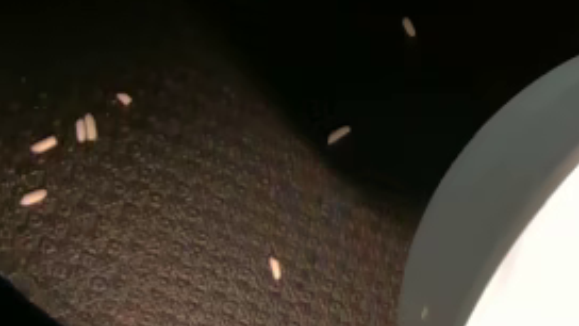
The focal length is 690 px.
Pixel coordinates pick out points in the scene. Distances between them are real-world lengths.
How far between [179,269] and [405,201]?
0.205ft

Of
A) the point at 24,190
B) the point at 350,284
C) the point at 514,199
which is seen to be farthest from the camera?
the point at 350,284

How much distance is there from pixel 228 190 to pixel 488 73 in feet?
0.261

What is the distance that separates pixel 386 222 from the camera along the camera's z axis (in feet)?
0.624

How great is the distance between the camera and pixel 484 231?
8.0 cm

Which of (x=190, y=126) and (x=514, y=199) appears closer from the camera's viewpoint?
(x=514, y=199)

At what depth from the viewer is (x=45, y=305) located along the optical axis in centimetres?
17.1

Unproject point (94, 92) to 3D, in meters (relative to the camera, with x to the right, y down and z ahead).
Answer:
(-0.043, -0.016, 0.167)

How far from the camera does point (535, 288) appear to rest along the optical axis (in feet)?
0.396

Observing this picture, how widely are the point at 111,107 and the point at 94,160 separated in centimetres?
1.3

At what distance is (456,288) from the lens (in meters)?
0.080

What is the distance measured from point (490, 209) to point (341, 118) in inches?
4.03

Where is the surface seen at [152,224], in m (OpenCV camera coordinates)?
(-0.032, 0.015, 0.174)

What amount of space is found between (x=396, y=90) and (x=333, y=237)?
0.043 metres

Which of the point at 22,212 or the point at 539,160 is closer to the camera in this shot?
the point at 539,160

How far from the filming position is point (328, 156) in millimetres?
184

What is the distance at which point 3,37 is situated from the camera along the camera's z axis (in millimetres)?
161

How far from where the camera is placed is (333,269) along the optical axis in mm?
188

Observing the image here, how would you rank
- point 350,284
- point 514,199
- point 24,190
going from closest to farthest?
point 514,199, point 24,190, point 350,284

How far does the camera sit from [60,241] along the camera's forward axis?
0.170m

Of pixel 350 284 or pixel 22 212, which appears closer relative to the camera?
pixel 22 212

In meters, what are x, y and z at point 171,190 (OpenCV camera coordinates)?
(-0.028, 0.007, 0.175)

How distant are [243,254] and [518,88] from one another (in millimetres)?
91
